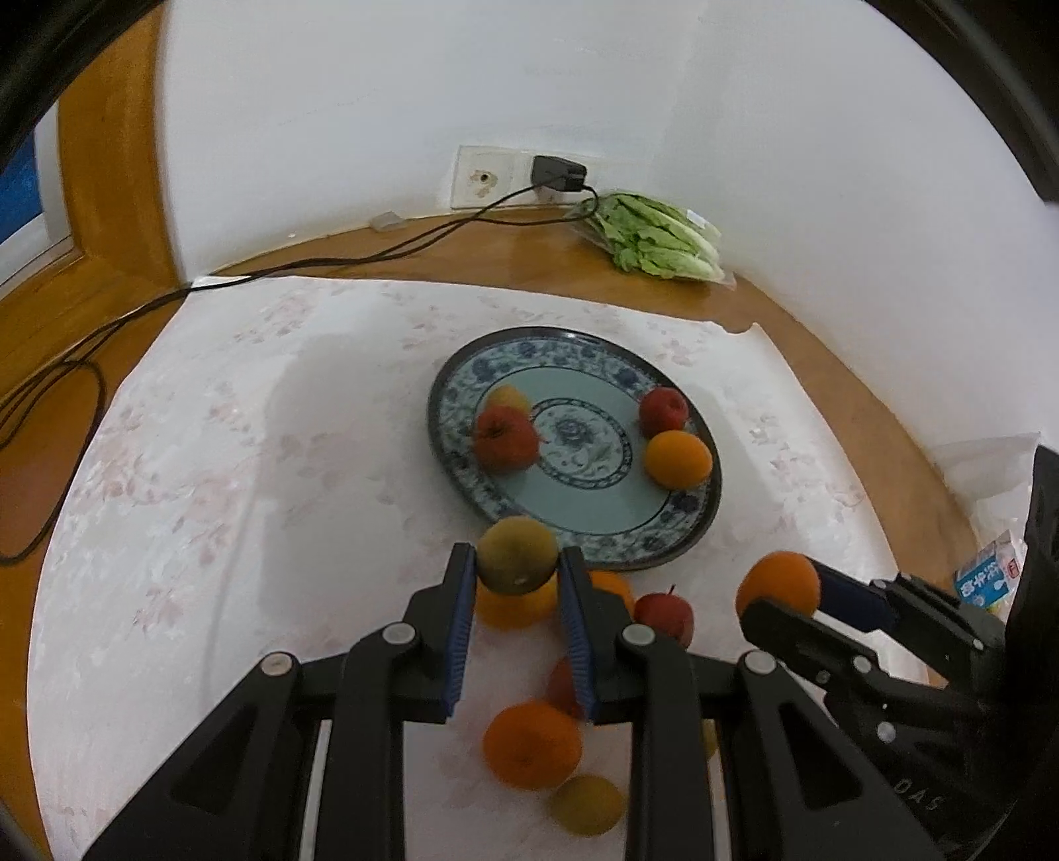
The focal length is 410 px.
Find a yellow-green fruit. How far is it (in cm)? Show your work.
Location: (516, 548)
Opposite edges: (477, 557), (557, 553)
Size in pixels = √((557 - 477)² + (557 - 553)²) = 80 px
Physical size ≈ 2.3 cm
Distance = focal length · physical size / size in pixels = 410 · 2.3 / 80 = 11.8 cm
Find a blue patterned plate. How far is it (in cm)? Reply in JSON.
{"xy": [590, 489], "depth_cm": 21.3}
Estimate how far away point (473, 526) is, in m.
0.191
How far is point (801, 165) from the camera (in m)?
0.390
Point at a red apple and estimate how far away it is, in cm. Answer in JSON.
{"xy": [663, 408], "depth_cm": 22.8}
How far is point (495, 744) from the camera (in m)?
0.111
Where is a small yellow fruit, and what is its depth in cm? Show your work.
Location: (505, 396)
Opposite edges: (489, 394), (529, 402)
Size in pixels = √((529 - 489)² + (402 - 394)²) = 41 px
Physical size ≈ 2.2 cm
Distance = focal length · physical size / size in pixels = 410 · 2.2 / 41 = 22.0 cm
